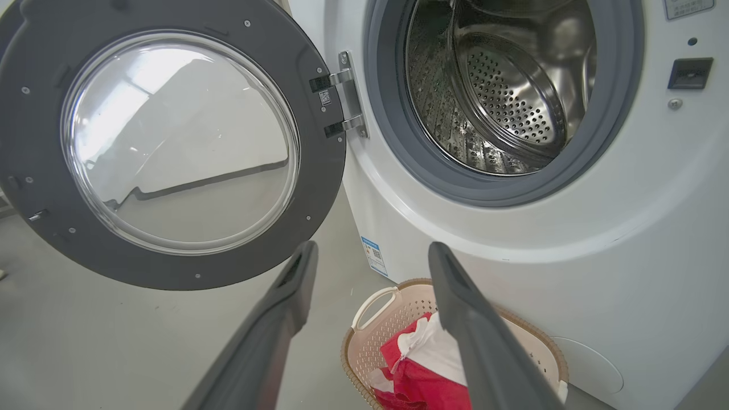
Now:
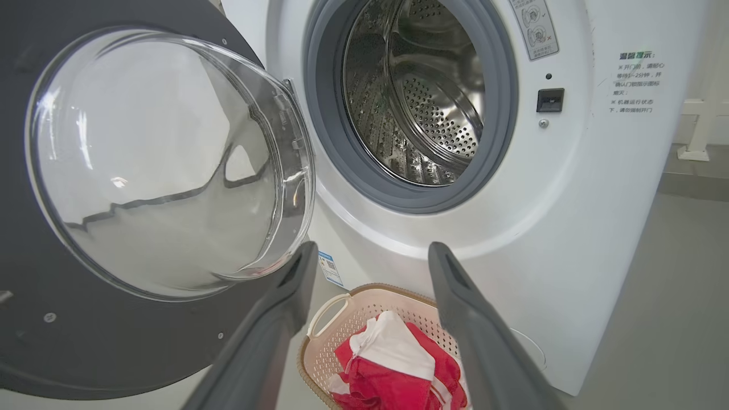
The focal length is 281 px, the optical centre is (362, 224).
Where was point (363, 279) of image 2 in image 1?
[412, 273]
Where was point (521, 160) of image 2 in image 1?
[635, 150]
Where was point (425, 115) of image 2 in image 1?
[491, 95]
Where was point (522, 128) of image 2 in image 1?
[642, 110]
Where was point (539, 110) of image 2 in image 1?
[671, 87]
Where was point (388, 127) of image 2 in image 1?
[447, 107]
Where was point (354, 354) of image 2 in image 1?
[402, 355]
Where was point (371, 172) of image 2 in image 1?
[429, 156]
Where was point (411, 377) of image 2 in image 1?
[461, 387]
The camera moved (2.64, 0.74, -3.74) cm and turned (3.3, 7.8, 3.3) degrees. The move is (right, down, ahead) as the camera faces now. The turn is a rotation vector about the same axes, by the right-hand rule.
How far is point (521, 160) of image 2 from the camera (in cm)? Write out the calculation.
Match in image 1: (635, 150)
Lens distortion: too large to triangulate
Estimated depth ≈ 31.4 cm
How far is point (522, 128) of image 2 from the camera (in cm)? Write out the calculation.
Match in image 1: (642, 110)
Lens distortion: too large to triangulate
Estimated depth ≈ 29.7 cm
